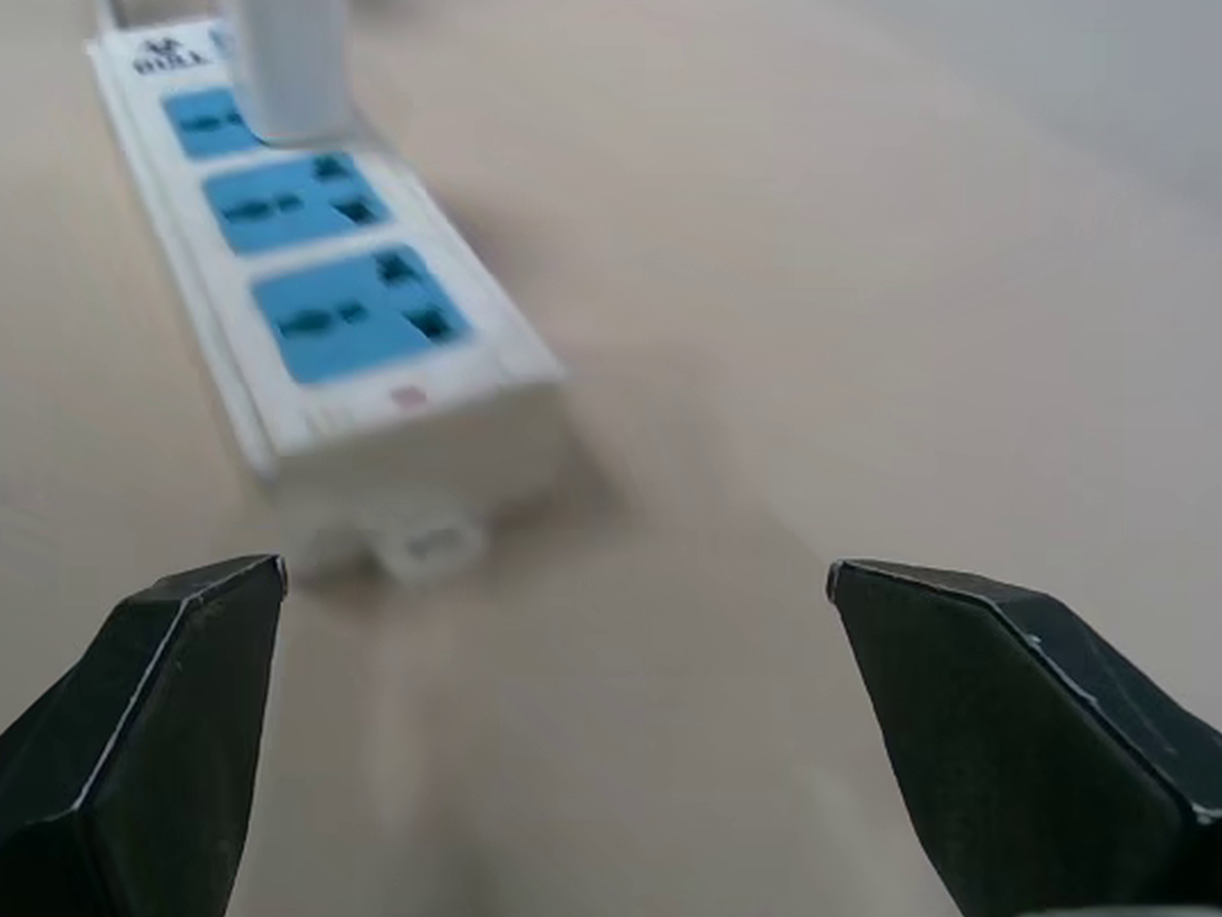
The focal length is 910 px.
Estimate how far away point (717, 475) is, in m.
0.20
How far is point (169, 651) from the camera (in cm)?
7.1
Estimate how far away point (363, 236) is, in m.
0.19
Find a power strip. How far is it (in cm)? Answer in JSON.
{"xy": [390, 391], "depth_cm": 15.8}
